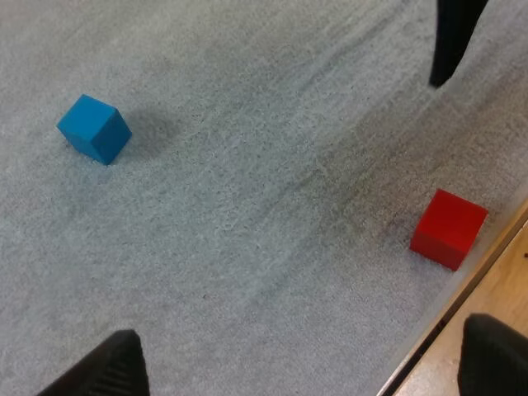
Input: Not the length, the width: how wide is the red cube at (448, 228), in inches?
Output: 1.6 in
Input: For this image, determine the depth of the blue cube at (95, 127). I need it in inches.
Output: 17.3 in
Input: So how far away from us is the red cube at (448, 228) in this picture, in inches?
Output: 14.5 in
